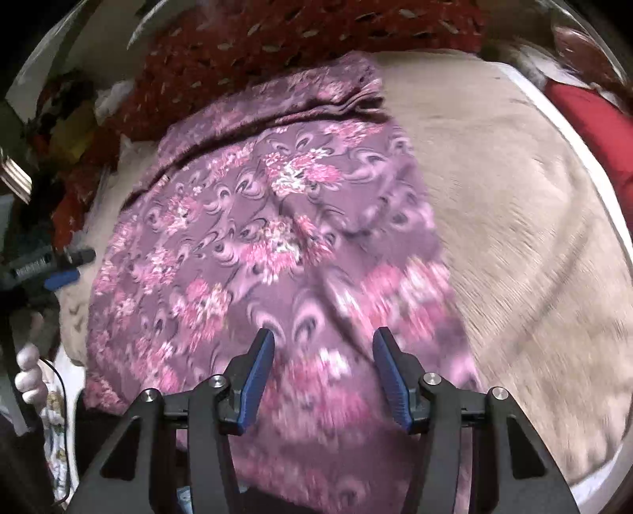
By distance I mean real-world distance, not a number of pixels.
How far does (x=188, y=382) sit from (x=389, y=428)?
0.442ft

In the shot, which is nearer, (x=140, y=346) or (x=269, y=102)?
(x=140, y=346)

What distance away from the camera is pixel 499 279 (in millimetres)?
107

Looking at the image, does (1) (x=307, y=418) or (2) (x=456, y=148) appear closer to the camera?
(1) (x=307, y=418)

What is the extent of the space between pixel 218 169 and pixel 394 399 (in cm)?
26.4

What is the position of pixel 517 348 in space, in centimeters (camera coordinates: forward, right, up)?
(8.9, 10.2, -4.0)

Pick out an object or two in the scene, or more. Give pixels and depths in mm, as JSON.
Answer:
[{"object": "beige blanket", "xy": [514, 237], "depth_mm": 110}]

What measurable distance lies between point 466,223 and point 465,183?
1.34 inches

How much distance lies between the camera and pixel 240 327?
0.141 metres

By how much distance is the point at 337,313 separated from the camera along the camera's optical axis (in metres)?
0.122

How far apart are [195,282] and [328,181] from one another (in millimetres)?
130

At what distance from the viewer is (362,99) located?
0.200m

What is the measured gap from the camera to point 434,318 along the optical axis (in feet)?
0.359

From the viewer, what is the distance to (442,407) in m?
0.059

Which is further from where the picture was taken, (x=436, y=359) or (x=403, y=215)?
(x=403, y=215)

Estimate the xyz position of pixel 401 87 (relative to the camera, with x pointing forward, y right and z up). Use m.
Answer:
(0.207, 0.093, 0.209)

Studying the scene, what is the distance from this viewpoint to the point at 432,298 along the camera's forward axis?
0.376ft

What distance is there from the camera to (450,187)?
14.0cm
